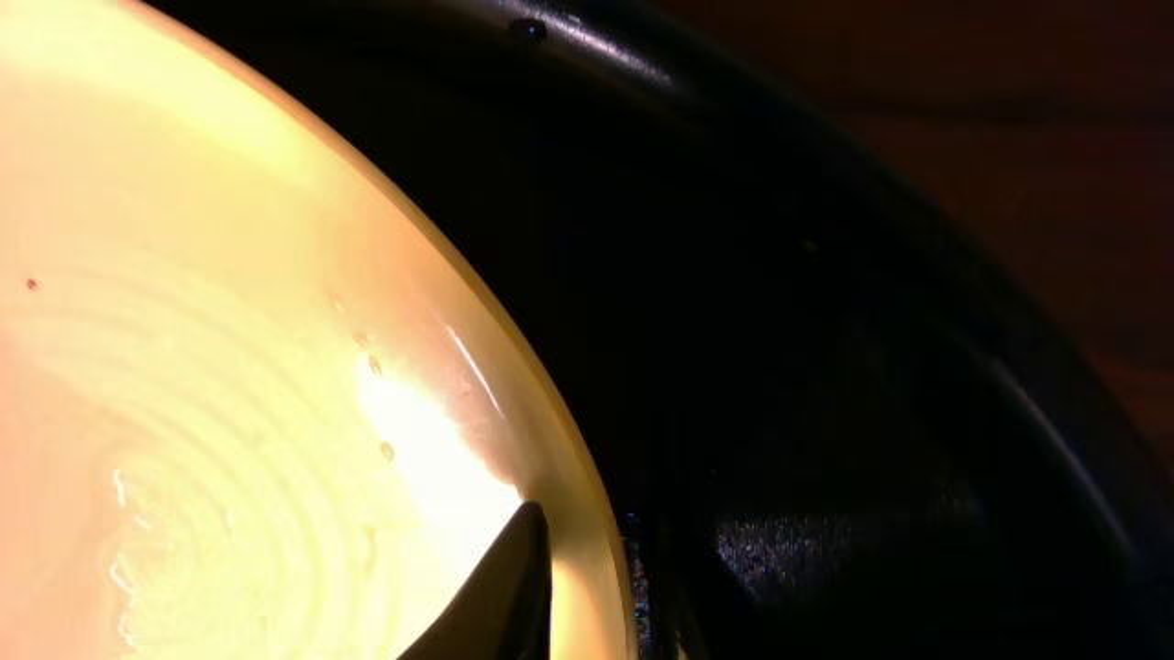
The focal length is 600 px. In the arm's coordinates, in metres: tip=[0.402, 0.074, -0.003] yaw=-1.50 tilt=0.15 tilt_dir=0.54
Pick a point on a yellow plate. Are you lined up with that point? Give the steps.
Yellow plate: pixel (239, 367)
Going straight down, the gripper lands at: (580, 546)
Offset right in the image ≈ -0.057 m
Offset up in the image ≈ 0.026 m
Image right, in the arm's axes = (cos(yaw), sin(yaw)) = (cos(-1.50), sin(-1.50)) = (0.071, -0.997)
Image up, in the arm's axes = (-sin(yaw), cos(yaw)) = (0.997, 0.071)
Move = offset right * image right + offset up * image up = -0.057 * (0.071, -0.997) + 0.026 * (0.997, 0.071) = (0.022, 0.059) m
Goal = tip + move = (0.402, 0.074) + (0.022, 0.059) = (0.424, 0.133) m
Length of the move = sqrt(0.022^2 + 0.059^2) = 0.063 m
Lined up (within 0.02 m)? 0.063 >= 0.02, so no
